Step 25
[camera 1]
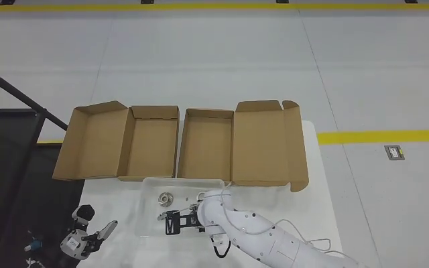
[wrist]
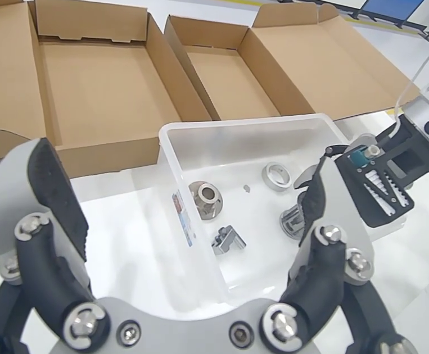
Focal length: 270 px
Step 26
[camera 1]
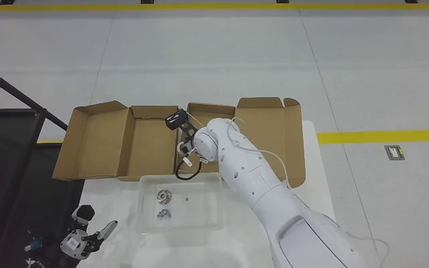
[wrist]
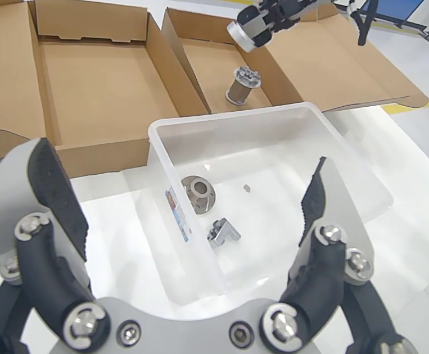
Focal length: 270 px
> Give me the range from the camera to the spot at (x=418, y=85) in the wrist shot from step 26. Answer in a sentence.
Looking through the camera, the spot at (x=418, y=85) in the wrist shot from step 26 is about 2190 millimetres away.
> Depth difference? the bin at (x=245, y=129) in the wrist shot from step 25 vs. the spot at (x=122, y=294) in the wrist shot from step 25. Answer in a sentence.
The depth gap between the spot at (x=122, y=294) in the wrist shot from step 25 and the farther bin at (x=245, y=129) in the wrist shot from step 25 is 114 millimetres.
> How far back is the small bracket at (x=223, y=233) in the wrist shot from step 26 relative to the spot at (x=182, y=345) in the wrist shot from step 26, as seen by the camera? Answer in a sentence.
The extra depth of the small bracket at (x=223, y=233) in the wrist shot from step 26 over the spot at (x=182, y=345) in the wrist shot from step 26 is 305 millimetres.
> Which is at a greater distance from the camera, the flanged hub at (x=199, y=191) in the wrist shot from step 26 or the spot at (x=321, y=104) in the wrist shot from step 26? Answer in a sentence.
Looking at the flanged hub at (x=199, y=191) in the wrist shot from step 26 and the spot at (x=321, y=104) in the wrist shot from step 26, the one further back is the spot at (x=321, y=104) in the wrist shot from step 26.
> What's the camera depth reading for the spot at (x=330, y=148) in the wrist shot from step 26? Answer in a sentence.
Along the camera's viewing axis, the spot at (x=330, y=148) in the wrist shot from step 26 is 450 millimetres out.
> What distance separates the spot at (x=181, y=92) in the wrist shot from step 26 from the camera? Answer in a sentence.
Relative to the camera, the spot at (x=181, y=92) in the wrist shot from step 26 sits at a depth of 443 millimetres.
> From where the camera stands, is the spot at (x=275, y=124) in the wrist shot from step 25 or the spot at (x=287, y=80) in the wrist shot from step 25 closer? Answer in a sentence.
Between the spot at (x=275, y=124) in the wrist shot from step 25 and the spot at (x=287, y=80) in the wrist shot from step 25, the lens is nearest to the spot at (x=275, y=124) in the wrist shot from step 25.
